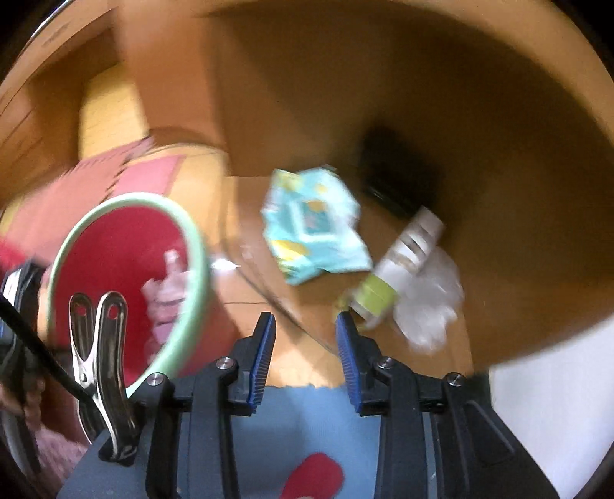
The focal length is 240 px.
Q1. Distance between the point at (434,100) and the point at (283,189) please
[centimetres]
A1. About 30.5 centimetres, straight-line.

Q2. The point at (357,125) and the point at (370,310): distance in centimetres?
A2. About 29.5 centimetres, straight-line.

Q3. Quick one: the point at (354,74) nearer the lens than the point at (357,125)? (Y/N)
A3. Y

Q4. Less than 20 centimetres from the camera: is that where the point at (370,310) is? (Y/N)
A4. N

